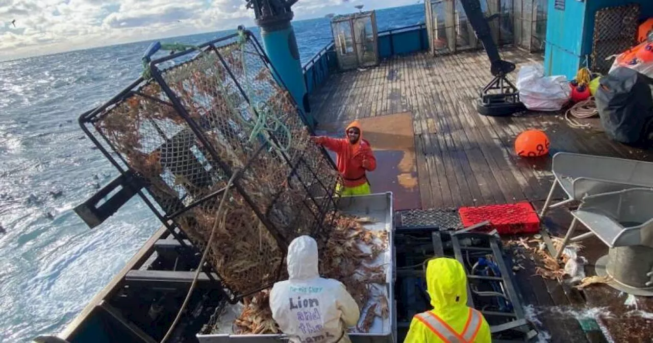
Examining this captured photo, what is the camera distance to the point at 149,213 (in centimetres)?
1362

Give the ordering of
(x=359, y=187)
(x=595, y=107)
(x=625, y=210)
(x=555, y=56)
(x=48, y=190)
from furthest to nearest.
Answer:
1. (x=48, y=190)
2. (x=555, y=56)
3. (x=595, y=107)
4. (x=359, y=187)
5. (x=625, y=210)

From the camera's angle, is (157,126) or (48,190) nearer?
(157,126)

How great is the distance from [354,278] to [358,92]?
10.2 m

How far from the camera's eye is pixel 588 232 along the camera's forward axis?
4.33 m

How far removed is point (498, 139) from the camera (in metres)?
7.68

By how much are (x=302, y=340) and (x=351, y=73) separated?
14433mm

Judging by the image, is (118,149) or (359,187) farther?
(359,187)

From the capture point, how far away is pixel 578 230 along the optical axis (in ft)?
15.6

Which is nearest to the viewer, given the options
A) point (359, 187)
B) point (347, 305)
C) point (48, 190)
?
point (347, 305)

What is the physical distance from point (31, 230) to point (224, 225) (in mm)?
15258

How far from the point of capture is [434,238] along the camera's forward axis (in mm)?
4477

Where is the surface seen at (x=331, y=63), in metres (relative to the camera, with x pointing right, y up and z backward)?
(0.24, 4.80, -17.02)

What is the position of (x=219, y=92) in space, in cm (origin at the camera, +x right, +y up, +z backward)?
(-102, 75, -365)

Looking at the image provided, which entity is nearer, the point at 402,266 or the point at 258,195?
the point at 258,195

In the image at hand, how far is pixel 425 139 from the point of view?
8.38 m

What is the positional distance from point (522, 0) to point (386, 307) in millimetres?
15127

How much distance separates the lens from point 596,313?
3.58 m

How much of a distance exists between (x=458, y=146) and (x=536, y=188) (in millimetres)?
2158

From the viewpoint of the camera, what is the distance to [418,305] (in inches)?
149

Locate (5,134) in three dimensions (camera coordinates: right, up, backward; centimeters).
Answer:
(-2564, 295, -3052)

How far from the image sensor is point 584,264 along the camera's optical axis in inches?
165

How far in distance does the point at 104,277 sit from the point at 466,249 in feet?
32.2
